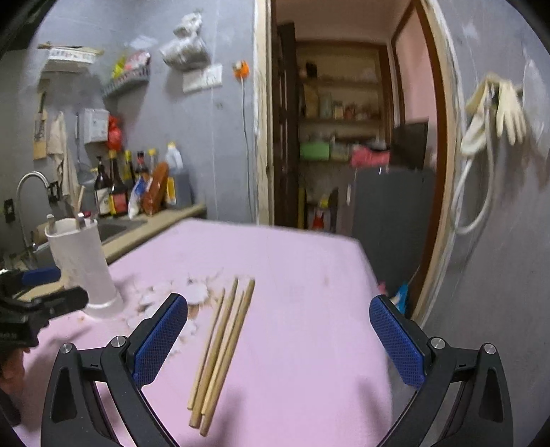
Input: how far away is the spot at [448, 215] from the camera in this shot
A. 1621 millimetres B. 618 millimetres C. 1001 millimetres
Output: B. 618 millimetres
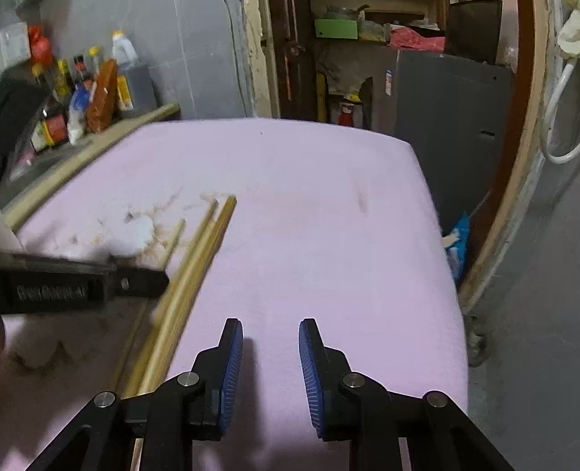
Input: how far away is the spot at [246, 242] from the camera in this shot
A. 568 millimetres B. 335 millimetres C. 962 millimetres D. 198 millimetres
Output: D. 198 millimetres
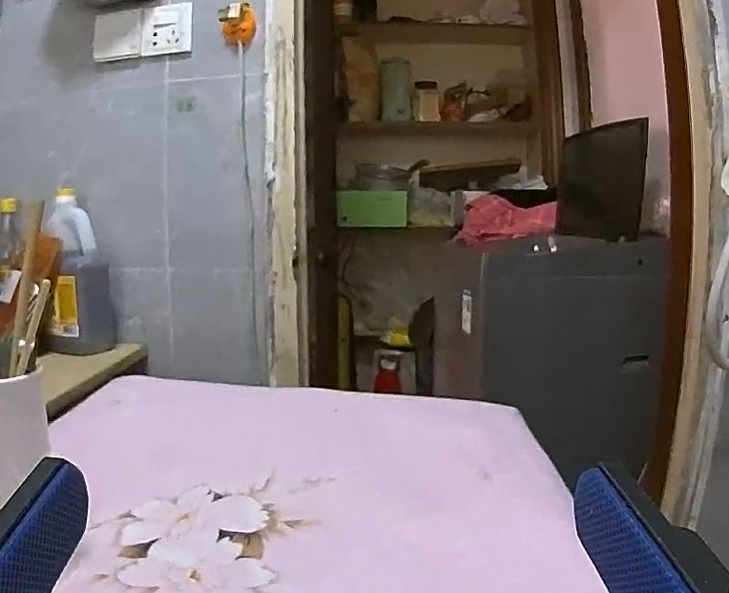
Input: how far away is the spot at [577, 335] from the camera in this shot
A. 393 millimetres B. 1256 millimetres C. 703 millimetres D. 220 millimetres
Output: B. 1256 millimetres
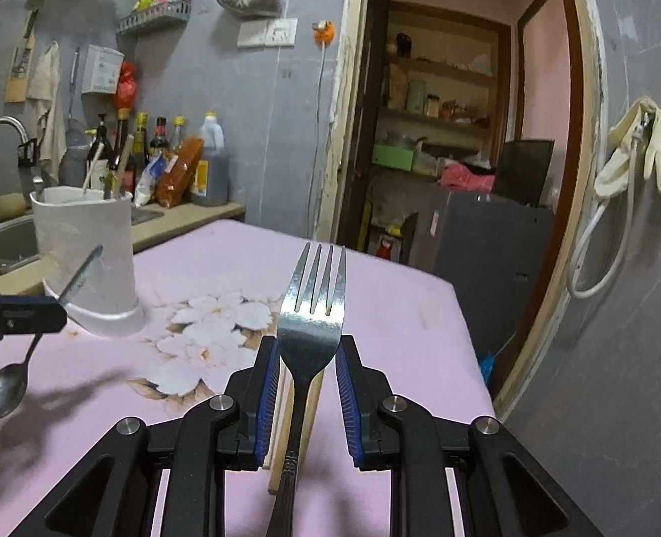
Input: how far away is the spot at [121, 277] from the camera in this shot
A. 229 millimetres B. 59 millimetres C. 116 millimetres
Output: A. 229 millimetres
